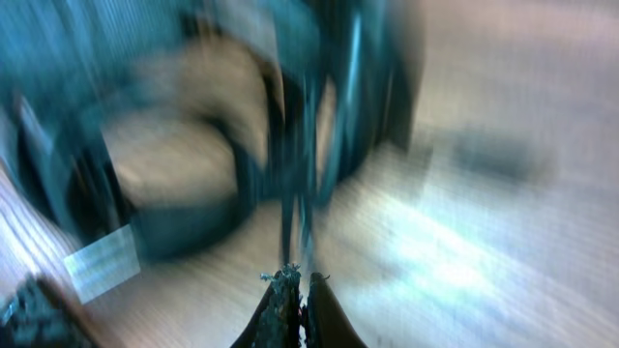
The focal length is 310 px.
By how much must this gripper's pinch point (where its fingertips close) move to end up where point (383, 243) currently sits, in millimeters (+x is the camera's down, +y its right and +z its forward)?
(51, 93, 284)

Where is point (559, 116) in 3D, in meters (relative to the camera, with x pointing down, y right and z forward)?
(-0.069, 0.311, 0.382)

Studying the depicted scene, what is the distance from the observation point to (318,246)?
0.40m

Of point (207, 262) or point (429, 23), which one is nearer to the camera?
point (207, 262)

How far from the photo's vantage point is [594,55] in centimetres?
39.9

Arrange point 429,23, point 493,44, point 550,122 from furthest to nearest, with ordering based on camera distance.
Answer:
point 429,23
point 493,44
point 550,122

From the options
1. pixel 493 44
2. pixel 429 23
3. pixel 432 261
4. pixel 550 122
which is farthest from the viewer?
pixel 429 23

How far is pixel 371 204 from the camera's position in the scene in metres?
0.40

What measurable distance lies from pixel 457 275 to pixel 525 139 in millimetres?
188

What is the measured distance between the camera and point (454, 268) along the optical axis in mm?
351

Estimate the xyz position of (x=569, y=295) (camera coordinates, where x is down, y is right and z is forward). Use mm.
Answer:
(126, 268, 318)

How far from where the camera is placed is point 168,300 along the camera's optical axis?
16.49 inches

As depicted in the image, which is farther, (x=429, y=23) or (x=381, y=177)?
(x=429, y=23)

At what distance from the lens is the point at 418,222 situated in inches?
14.88

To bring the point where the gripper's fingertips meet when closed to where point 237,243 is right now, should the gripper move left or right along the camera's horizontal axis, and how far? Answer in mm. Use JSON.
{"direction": "left", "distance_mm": 93}

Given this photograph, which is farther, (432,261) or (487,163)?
(487,163)

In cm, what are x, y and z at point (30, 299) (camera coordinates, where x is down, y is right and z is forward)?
(18.3, -39.8, 44.8)

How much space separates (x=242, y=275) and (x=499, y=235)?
313 millimetres

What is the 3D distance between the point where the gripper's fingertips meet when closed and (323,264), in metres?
0.30

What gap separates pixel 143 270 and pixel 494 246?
457 mm

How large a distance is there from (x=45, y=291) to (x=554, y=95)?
0.75 m

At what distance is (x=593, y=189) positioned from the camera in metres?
0.35

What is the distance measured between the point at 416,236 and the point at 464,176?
0.316ft

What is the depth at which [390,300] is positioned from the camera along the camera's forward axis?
355 mm

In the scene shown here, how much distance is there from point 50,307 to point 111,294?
82 millimetres

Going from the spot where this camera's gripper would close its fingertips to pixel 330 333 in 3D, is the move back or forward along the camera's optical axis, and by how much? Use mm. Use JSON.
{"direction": "back", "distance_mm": 35}

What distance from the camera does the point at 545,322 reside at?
31.4cm
